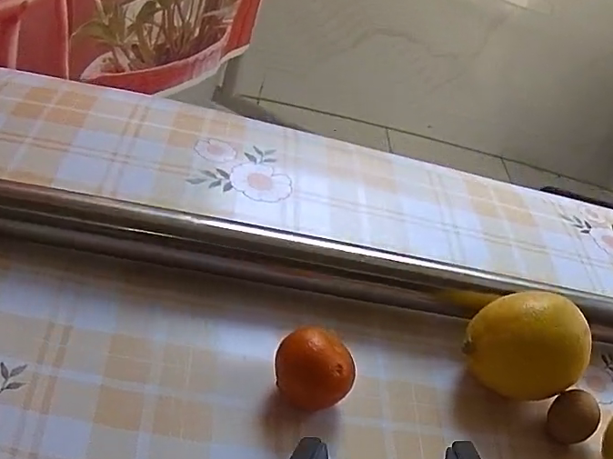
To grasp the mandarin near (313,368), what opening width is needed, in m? 0.035 meters
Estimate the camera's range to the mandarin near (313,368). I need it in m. 0.278 meters
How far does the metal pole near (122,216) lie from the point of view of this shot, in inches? 12.0 inches
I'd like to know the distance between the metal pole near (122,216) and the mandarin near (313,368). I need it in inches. 4.7 inches
